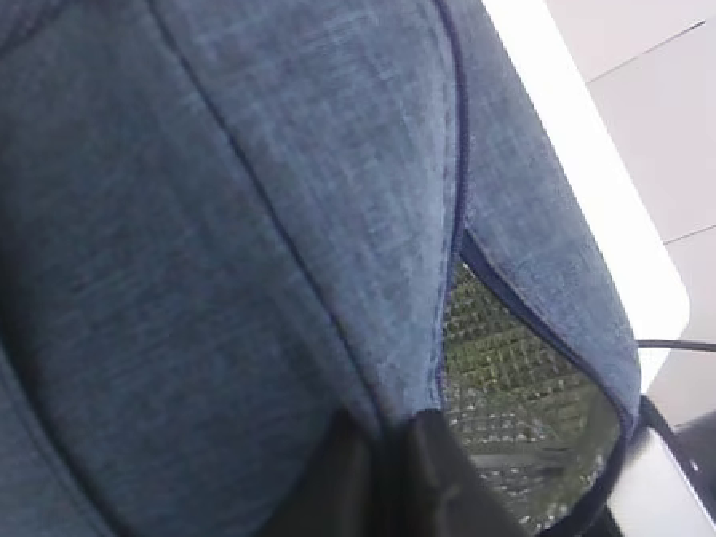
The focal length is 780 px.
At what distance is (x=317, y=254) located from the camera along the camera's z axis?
101 millimetres

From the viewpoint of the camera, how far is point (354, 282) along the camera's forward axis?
0.103 metres

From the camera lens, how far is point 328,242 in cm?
10.2

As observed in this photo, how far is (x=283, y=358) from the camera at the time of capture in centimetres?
10.6

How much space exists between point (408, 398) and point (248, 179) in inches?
1.44

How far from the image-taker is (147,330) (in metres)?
0.110

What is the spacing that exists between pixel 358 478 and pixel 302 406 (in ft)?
0.052

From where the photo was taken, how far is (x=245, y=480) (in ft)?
0.371

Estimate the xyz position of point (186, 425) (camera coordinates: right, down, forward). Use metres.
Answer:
(-0.025, 0.023, 0.114)

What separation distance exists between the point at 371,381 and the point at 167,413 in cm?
3.2

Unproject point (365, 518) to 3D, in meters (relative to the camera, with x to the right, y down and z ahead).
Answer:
(0.001, 0.029, 0.091)

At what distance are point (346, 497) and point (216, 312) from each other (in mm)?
32

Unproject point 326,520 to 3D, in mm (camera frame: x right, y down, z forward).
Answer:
(-3, 27, 86)

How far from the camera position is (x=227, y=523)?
11.7 cm

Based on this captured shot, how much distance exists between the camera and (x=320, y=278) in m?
0.101

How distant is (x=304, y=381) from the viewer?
0.348 ft
